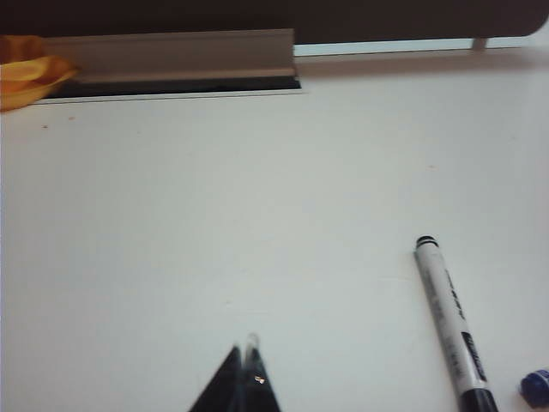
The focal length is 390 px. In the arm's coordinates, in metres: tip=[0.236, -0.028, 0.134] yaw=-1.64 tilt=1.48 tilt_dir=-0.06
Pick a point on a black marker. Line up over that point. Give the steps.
Black marker: at (456, 339)
Spot straight below the gripper: below the image
Offset right in the image: about 0.098 m
Offset up in the image: about 0.079 m
Image right, in the arm's axes = (cos(yaw), sin(yaw)) = (cos(-1.64), sin(-1.64)) = (-0.069, -0.998)
Image up, in the arm's axes = (-sin(yaw), cos(yaw)) = (0.998, -0.069)
Move = offset right * image right + offset up * image up = 0.098 * (-0.069, -0.998) + 0.079 * (0.998, -0.069) = (0.072, -0.103) m
Goal = tip + move = (0.236, -0.028) + (0.072, -0.103) = (0.308, -0.131) m
Distance to move = sqrt(0.072^2 + (-0.103)^2) = 0.126 m
Lined up before the move (within 0.02 m)? 0.126 >= 0.02, so no
